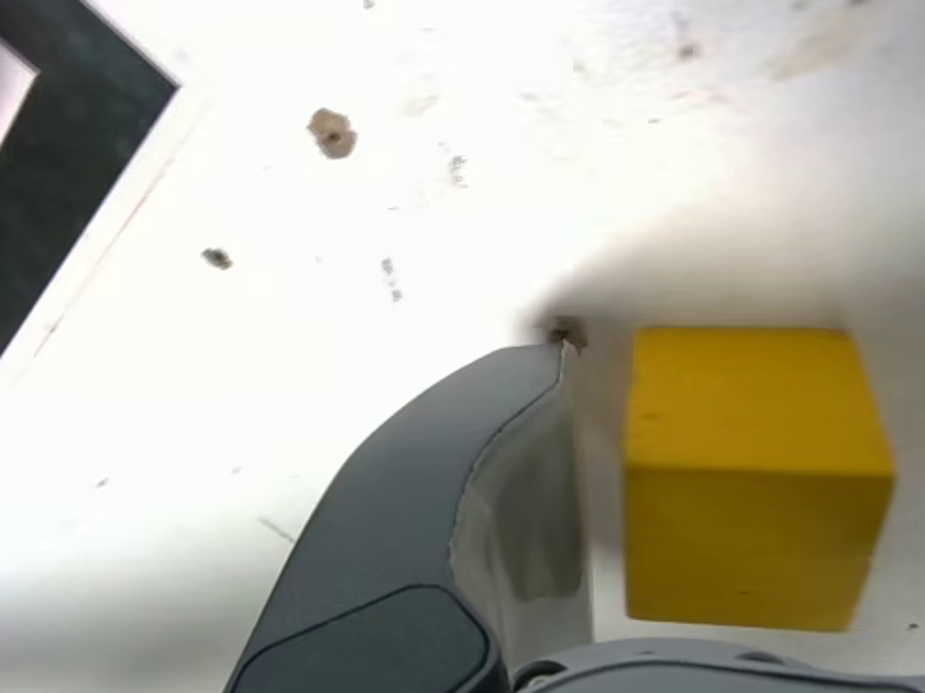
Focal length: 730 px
Seen from the camera, the yellow cube lies at a depth of 10.8 cm.
Side to side, the width of the yellow cube is about 3.9 cm.
